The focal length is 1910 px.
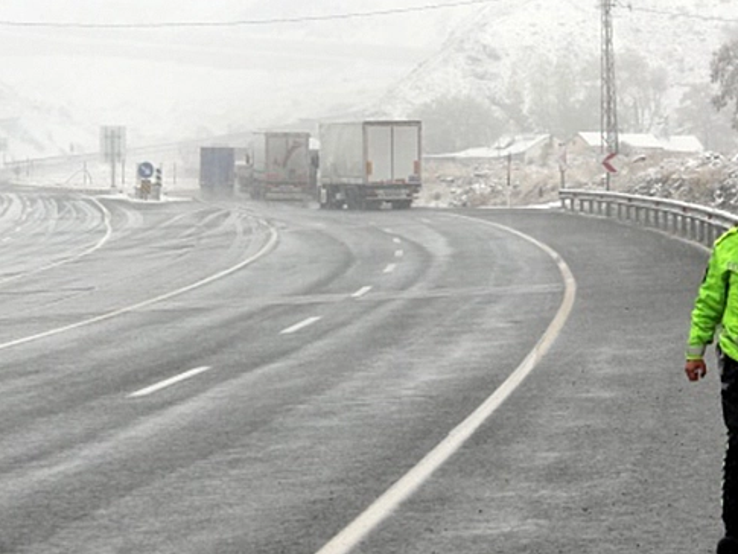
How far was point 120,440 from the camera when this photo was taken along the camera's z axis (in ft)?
44.4

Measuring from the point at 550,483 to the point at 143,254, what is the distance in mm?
31349

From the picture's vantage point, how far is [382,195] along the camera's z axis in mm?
67768

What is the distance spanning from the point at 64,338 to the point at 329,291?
7437 millimetres

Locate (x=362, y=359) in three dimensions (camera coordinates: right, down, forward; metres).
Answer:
(-0.06, 0.84, 19.23)

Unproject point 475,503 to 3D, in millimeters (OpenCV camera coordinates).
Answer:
(591, 1254, 10563)

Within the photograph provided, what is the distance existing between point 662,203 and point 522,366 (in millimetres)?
26990

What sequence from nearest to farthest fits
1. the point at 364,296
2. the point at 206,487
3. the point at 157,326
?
the point at 206,487 < the point at 157,326 < the point at 364,296

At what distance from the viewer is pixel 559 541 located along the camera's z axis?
30.8ft

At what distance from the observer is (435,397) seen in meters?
15.9

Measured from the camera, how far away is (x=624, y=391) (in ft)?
52.6

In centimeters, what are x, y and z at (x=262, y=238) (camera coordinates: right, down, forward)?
(-263, -96, 4718)

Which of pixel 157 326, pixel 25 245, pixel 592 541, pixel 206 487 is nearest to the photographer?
pixel 592 541

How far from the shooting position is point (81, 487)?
11.3m

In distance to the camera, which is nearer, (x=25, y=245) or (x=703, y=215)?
(x=703, y=215)

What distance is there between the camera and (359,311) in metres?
25.6

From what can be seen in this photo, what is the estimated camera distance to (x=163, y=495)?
11.0 m

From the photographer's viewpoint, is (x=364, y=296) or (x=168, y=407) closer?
(x=168, y=407)

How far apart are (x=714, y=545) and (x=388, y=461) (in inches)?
135

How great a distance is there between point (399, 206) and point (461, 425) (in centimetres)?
5652

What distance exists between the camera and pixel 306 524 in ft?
32.7

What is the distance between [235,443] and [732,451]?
500 centimetres
